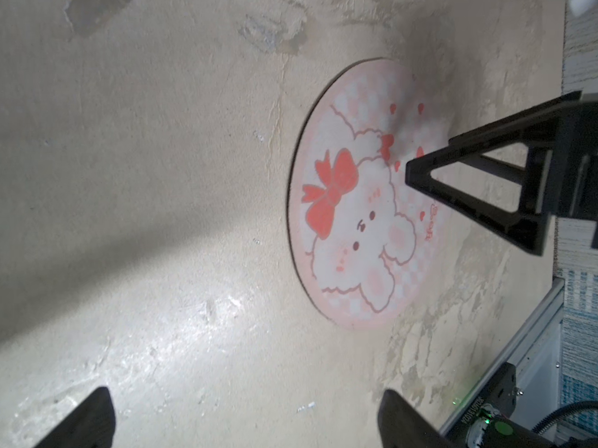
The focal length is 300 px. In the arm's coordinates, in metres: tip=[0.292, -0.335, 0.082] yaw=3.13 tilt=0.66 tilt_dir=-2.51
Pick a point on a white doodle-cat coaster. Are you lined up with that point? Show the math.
White doodle-cat coaster: at (364, 226)
Spot straight below the gripper: (190, 334)
Offset right in the image ≈ 0.123 m
Offset up in the image ≈ 0.046 m
Image right, in the arm's axes = (cos(yaw), sin(yaw)) = (cos(3.13), sin(3.13)) = (-1.000, 0.012)
Image up, in the arm's axes = (-sin(yaw), cos(yaw)) = (-0.012, -1.000)
Move = offset right × image right + offset up × image up = 0.123 × (-1.000, 0.012) + 0.046 × (-0.012, -1.000) = (-0.124, -0.045) m
Goal = tip + move = (0.292, -0.335) + (-0.124, -0.045) = (0.168, -0.380) m
Distance to move = √((-0.124)² + (-0.045)²) = 0.132 m
Lined up (within 0.02 m)? 0.132 ≥ 0.02, so no
